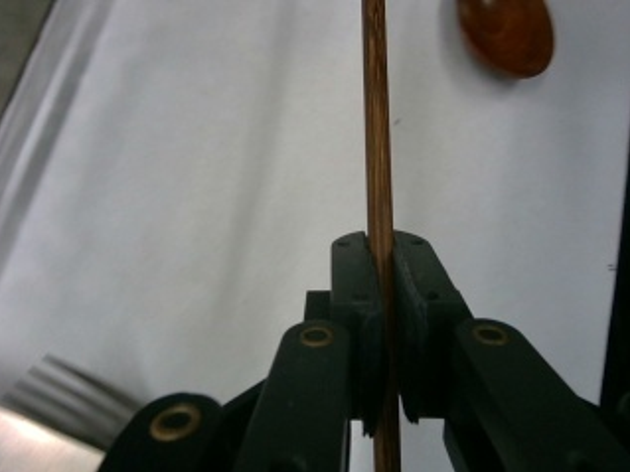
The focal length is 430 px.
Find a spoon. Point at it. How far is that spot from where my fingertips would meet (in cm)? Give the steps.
Where the fingertips would meet: pixel (377, 265), depth ≈ 11.4 cm
Spoon: pixel (506, 24), depth ≈ 18.1 cm
Ahead = object depth − fingertip depth = 18.1 − 11.4 = 6.7 cm
Right of the fingertips ≈ 6.1 cm
Down from the fingertips ≈ -9.8 cm
Distance = √(ahead² + right² + down²) = √(6.7² + 6.1² + (-9.8)²) = 13.3 cm
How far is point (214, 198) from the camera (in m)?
0.176
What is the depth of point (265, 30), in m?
0.193
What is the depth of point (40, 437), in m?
0.141
